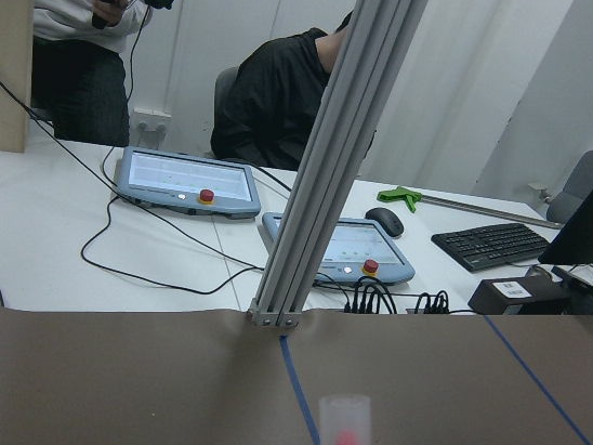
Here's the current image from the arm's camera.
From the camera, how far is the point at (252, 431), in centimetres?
Close to 53.2 cm.
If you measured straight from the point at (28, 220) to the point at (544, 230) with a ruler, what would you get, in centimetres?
Estimated: 143.0 cm.
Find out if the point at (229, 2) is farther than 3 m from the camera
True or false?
false
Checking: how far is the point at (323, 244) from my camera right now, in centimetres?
62.3 cm or so.
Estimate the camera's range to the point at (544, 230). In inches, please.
Somewhere near 61.9 in.
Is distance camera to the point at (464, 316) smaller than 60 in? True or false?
true
